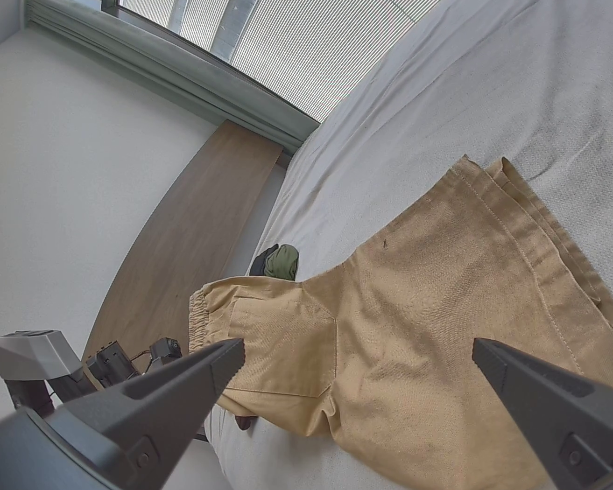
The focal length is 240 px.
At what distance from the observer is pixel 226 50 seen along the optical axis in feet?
3.52

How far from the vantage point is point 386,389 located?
195 mm

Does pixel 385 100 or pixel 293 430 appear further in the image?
pixel 385 100

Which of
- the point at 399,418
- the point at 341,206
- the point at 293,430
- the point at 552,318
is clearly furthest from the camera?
the point at 341,206

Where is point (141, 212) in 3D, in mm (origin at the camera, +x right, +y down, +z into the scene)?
(-761, -129, 1019)

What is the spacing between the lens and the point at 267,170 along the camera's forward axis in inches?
51.93

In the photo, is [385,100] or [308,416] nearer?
[308,416]

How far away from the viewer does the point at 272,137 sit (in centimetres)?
134.8

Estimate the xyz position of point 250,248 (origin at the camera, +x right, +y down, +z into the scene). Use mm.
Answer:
(-262, 20, 1150)

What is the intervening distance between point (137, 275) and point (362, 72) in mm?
1339

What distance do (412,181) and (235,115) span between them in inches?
50.49

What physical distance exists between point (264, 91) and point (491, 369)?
143.0cm

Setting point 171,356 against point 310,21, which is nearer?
point 171,356

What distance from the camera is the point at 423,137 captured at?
0.985 ft

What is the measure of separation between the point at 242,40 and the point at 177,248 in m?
1.06

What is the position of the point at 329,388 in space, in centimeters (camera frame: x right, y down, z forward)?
(2.1, 16.8, 26.2)

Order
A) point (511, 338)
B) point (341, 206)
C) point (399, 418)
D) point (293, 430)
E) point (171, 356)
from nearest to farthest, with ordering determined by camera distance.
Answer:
1. point (511, 338)
2. point (399, 418)
3. point (293, 430)
4. point (171, 356)
5. point (341, 206)

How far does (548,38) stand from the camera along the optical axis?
0.13 metres

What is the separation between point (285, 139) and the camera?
1.34m

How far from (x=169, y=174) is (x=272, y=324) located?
45.95 inches

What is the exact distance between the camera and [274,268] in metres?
0.56

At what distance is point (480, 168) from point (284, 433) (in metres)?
0.43

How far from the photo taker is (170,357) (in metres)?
0.30
